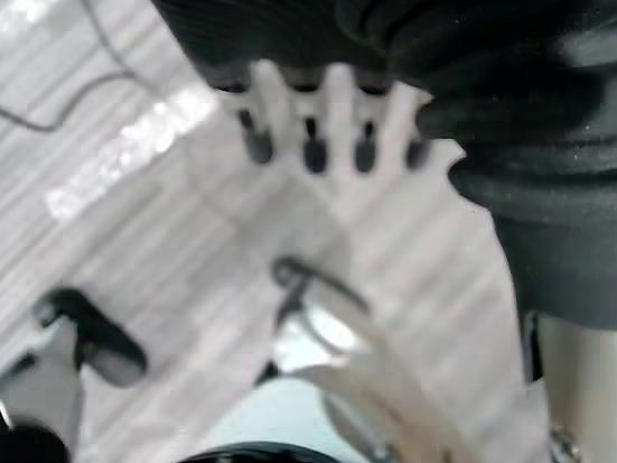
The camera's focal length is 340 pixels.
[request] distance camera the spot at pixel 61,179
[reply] approx. 0.574 metres
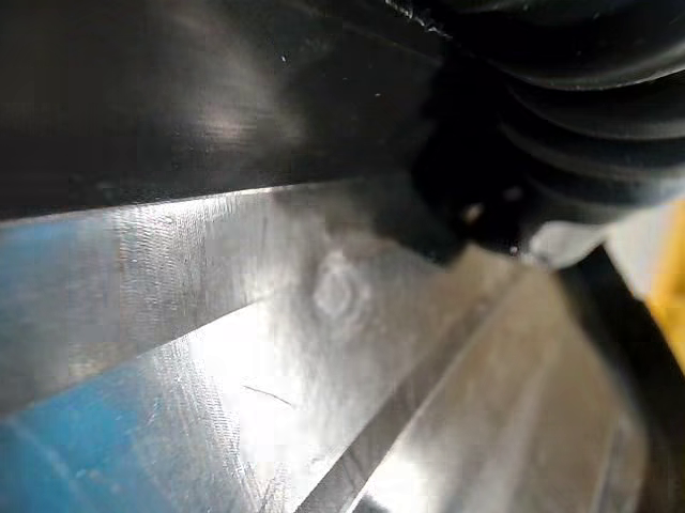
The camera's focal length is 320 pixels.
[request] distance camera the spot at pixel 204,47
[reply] approx. 0.047 metres
